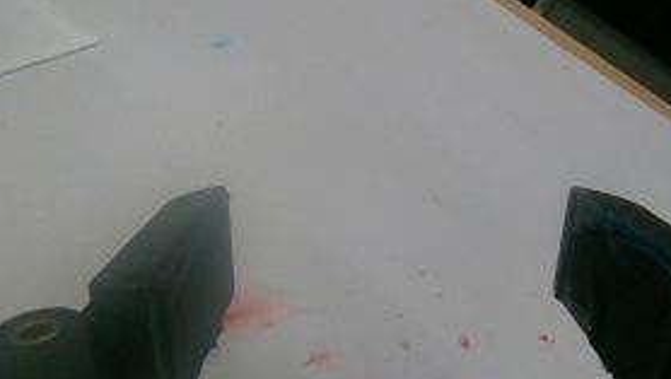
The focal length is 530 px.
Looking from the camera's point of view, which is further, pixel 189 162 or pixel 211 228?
pixel 189 162

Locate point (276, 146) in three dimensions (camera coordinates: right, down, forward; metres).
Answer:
(-0.025, -0.018, 0.225)

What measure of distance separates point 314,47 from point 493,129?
11.1 centimetres

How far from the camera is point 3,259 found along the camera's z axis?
0.152 meters

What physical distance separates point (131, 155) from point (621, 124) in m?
0.330

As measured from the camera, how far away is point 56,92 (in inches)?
7.93

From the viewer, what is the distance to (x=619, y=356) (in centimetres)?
8.2

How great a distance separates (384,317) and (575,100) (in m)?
0.260

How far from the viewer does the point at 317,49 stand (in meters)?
0.288

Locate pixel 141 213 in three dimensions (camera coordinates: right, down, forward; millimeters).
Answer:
(-65, 8, 178)

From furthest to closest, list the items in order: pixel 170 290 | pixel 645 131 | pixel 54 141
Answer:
1. pixel 645 131
2. pixel 54 141
3. pixel 170 290

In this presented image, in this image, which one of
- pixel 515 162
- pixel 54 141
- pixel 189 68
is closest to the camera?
pixel 54 141

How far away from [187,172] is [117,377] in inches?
5.33

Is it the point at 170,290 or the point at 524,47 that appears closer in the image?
the point at 170,290

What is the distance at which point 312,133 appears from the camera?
0.239 m

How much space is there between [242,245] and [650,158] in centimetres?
29.9

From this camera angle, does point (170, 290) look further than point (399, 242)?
No

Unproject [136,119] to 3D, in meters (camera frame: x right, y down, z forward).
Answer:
(-0.077, -0.027, 0.207)

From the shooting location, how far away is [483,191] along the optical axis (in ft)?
0.841

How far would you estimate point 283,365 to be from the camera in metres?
0.160

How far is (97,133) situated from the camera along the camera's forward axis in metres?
0.195

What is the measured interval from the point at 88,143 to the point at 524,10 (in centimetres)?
44.1

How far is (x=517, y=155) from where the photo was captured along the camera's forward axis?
28.9 cm
